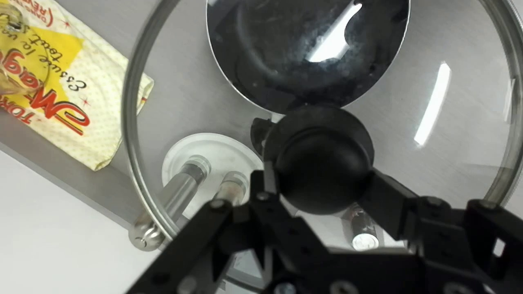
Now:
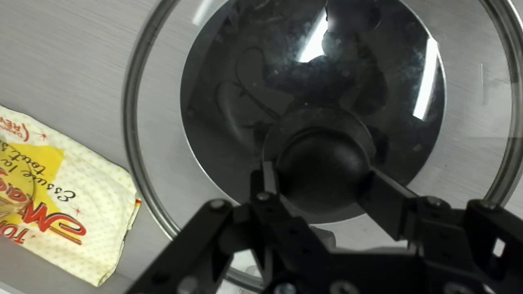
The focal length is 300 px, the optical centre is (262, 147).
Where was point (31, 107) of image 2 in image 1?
out of view
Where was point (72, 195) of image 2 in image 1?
[83, 85]
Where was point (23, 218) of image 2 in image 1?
[31, 102]
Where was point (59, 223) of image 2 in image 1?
[64, 111]
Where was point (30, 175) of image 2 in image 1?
[46, 61]
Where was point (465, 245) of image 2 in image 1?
on the gripper
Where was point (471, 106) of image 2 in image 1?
[431, 53]
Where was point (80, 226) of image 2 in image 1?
[84, 116]
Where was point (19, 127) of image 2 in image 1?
[45, 11]
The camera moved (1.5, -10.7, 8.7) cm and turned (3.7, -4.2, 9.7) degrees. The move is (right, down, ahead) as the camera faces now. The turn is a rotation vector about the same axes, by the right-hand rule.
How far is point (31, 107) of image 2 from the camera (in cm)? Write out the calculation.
In image 1: out of view, so can't triangulate
Depth ~ 48.3 cm
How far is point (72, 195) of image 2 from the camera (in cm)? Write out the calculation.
In image 1: (83, 85)
Lens distortion: small
With the camera's turn undone = (83, 85) rotated by (-3.7, 4.2, -9.7) degrees = (107, 135)
Parallax in y = 135 - 195 = -60 px
Pixels from centre = 135 - 147 = -12 px
Depth = (focal length * move down - pixels from centre * move ahead) / parallax = (300 * (-10.7) - (-12) * 8.7) / (-60) = (-3210 - (-104.4)) / (-60) = -3105.6 / (-60) = 51.8 cm
